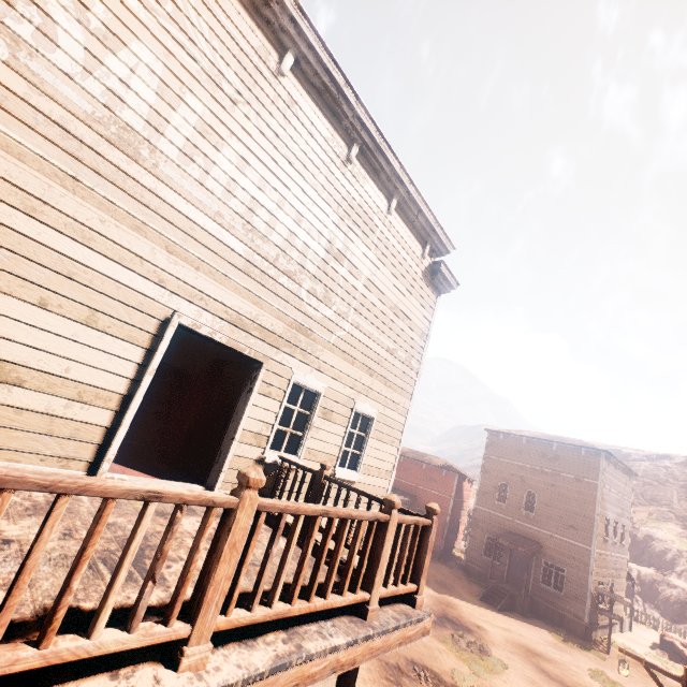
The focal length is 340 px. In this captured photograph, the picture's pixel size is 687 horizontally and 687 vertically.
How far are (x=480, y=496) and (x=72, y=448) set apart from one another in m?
29.4

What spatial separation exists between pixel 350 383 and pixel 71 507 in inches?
204

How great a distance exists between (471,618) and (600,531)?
35.3 ft

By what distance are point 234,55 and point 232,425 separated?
19.2 ft

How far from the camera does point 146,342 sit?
15.1ft

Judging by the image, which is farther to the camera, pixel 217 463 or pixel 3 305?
pixel 217 463

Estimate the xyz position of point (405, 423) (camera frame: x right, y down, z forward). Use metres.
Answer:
(1.70, 2.21, 9.48)

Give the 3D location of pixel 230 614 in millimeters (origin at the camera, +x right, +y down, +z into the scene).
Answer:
(-724, 1734, 2197)

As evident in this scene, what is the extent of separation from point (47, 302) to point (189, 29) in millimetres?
4241

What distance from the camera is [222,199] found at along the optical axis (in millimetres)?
5309

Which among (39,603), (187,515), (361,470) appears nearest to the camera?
(39,603)

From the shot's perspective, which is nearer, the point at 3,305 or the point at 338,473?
the point at 3,305

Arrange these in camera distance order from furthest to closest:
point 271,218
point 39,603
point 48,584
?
point 271,218, point 48,584, point 39,603

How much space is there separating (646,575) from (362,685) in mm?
37895

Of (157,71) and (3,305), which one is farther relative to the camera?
(157,71)

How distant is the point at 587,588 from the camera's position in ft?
67.8

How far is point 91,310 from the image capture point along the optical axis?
13.6 feet

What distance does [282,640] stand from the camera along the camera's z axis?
2506mm

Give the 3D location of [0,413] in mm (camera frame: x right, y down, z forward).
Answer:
(-3600, 738, 3605)

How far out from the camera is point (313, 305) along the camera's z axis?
22.3ft

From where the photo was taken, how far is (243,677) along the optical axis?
6.79 ft

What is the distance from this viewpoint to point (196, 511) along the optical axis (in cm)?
473

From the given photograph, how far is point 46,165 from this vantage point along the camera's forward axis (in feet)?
12.4
